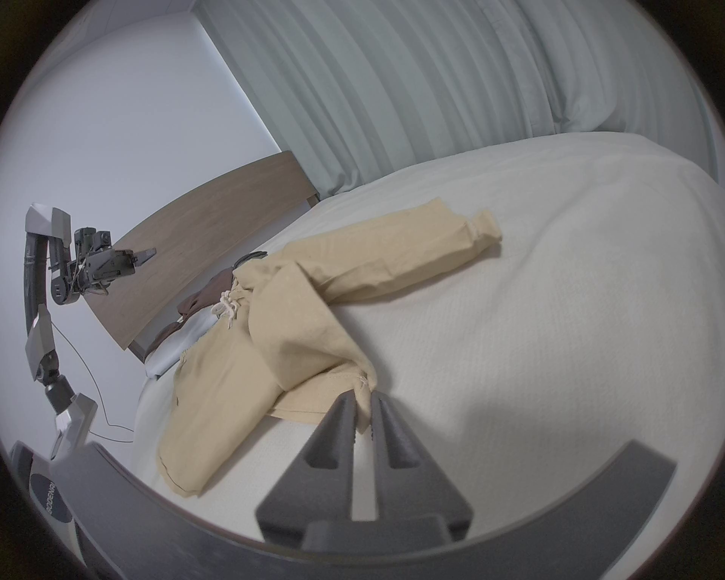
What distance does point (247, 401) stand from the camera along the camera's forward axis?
123 mm

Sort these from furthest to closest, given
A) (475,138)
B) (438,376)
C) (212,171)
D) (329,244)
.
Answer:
1. (212,171)
2. (475,138)
3. (329,244)
4. (438,376)

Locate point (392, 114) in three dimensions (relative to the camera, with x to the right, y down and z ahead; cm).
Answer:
(15.5, -92.3, 80.6)

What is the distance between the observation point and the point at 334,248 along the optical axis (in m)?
0.256

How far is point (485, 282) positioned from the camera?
0.403 ft

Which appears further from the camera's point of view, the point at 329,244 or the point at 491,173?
the point at 491,173

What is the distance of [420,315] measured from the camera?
13.1 centimetres

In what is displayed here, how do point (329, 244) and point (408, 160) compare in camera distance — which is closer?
point (329, 244)

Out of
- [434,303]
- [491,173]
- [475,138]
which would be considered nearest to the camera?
[434,303]

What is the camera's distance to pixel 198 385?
6.82 inches

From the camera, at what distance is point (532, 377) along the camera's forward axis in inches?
2.61

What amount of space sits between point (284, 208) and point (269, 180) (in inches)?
8.15

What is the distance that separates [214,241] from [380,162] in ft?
3.368

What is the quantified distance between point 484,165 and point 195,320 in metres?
0.813

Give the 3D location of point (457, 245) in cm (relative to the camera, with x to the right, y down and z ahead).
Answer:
(6.7, -3.3, 12.9)

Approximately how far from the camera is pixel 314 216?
2.761 ft

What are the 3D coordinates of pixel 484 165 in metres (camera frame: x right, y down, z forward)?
(0.311, -0.320, 0.397)

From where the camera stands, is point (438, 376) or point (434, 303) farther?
point (434, 303)

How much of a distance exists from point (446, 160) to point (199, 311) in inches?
40.42

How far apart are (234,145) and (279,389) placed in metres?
1.500

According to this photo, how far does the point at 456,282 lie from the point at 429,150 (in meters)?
1.065

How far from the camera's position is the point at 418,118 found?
756 mm

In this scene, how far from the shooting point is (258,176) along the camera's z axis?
1.021 m
